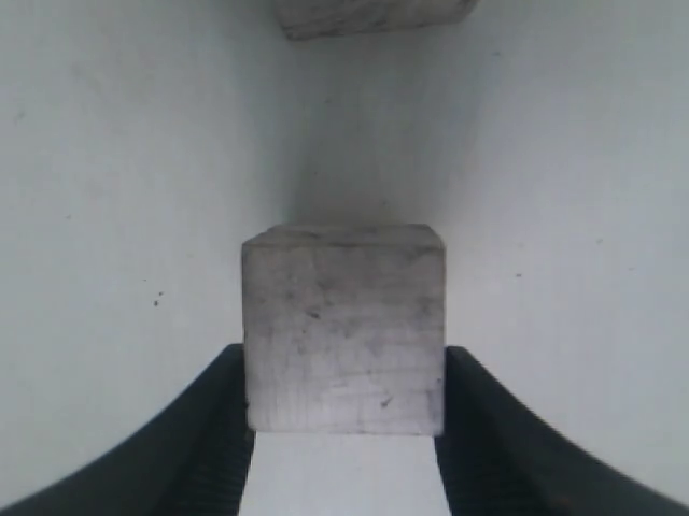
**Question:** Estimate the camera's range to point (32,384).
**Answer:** 15.6 centimetres.

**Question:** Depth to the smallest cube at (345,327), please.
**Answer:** 9.3 centimetres.

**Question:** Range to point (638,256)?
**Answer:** 15.1 centimetres.

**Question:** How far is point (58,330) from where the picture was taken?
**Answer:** 15.4 centimetres.

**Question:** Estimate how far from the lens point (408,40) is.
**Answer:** 14.5 centimetres.

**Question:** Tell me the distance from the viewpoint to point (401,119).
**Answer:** 14.7 centimetres.

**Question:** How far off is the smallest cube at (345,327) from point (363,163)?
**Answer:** 6.6 centimetres.

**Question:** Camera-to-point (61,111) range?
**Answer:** 14.9 centimetres.

